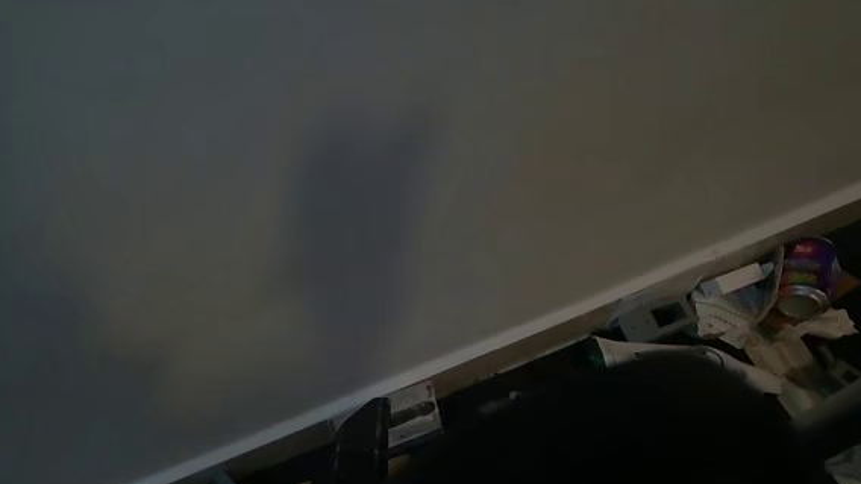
Width of the purple can please. Round it.
Width-wise, the purple can comes in at 0.06 m.
Can you tell how far the purple can is from the camera? Round it.
The z-distance from the camera to the purple can is 0.70 m.
How long is the purple can, as best you can tell? Round it.
Taking its longest dimension, the purple can measures about 0.10 m.
